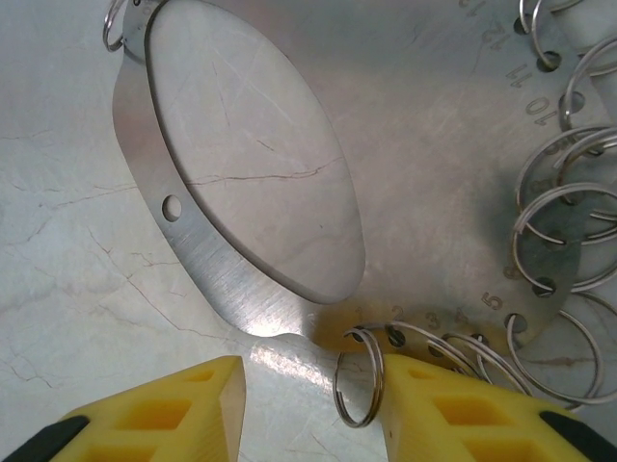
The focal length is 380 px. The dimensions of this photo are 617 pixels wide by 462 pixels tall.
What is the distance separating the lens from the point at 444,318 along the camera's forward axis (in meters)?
0.091

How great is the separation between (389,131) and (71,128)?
13.3 cm

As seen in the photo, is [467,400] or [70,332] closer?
[467,400]

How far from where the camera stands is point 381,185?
0.097m

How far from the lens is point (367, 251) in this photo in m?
0.099

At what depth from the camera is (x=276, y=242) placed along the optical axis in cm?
11.2

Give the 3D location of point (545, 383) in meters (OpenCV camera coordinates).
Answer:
(0.053, 0.033, 0.082)

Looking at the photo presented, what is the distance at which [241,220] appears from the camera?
0.386 ft

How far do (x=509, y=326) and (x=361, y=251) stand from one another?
0.038 metres

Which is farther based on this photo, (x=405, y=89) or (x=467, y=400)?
(x=405, y=89)

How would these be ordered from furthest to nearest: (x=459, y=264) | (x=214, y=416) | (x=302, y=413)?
1. (x=302, y=413)
2. (x=459, y=264)
3. (x=214, y=416)

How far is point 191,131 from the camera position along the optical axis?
0.412 feet

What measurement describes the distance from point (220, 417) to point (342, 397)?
0.140 feet

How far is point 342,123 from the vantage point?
0.101 m

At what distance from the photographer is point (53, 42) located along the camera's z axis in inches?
6.23

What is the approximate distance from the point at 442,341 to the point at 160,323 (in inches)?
3.79

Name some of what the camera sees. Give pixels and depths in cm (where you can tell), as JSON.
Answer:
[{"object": "plate", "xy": [434, 144], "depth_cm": 9.1}, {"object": "end split ring", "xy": [358, 387]}]

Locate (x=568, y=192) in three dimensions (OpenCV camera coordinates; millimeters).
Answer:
(55, -8, 78)
